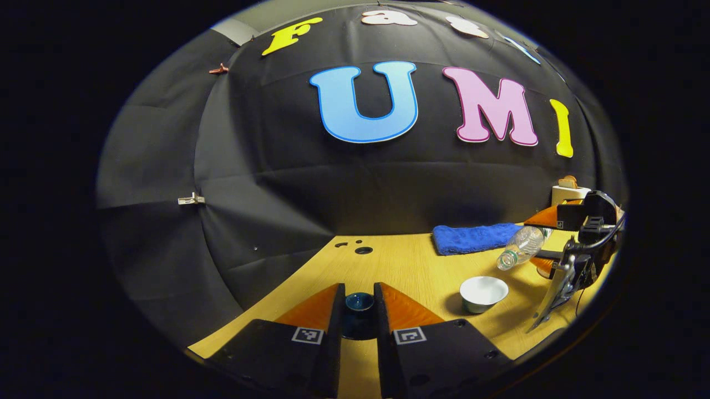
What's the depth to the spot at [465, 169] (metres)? Its depth is about 0.469 m.
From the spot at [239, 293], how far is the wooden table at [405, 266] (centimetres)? Straight line: 62.2 cm.
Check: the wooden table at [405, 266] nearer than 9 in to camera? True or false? False.
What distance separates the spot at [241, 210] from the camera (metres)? It's 0.550 m away.
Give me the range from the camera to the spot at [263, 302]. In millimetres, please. Depth: 257 mm.
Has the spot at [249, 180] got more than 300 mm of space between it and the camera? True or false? True.
